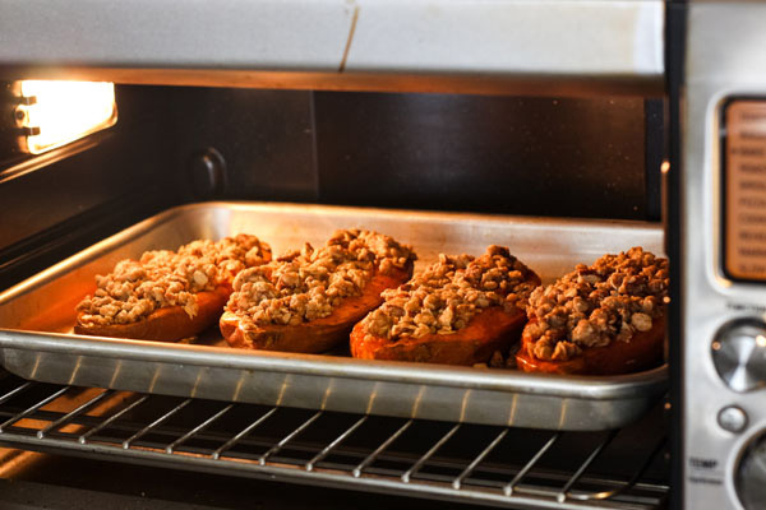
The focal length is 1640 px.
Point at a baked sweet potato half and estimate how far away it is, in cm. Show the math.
Pixel: (314, 293)
Edges: (222, 334), (409, 250)
Apparent size = sqrt((409 - 222)^2 + (334 - 250)^2) = 205 px
Physical size ≈ 10.9 cm
Depth = focal length * physical size / apparent size = 1640 * 10.9 / 205 = 87.2 cm
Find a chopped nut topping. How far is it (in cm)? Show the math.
Pixel: (169, 279)
Edges: (79, 310), (266, 244)
Apparent size = sqrt((266 - 79)^2 + (310 - 244)^2) = 198 px
Physical size ≈ 11.0 cm
Depth = focal length * physical size / apparent size = 1640 * 11.0 / 198 = 91.1 cm
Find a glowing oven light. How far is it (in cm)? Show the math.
Pixel: (64, 111)
Edges: (18, 121), (114, 101)
Apparent size = sqrt((114 - 18)^2 + (121 - 101)^2) = 98 px
Physical size ≈ 5.3 cm
Depth = focal length * physical size / apparent size = 1640 * 5.3 / 98 = 88.7 cm
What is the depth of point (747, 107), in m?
0.624
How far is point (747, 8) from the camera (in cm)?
61.7
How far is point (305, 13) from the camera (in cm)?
68.6
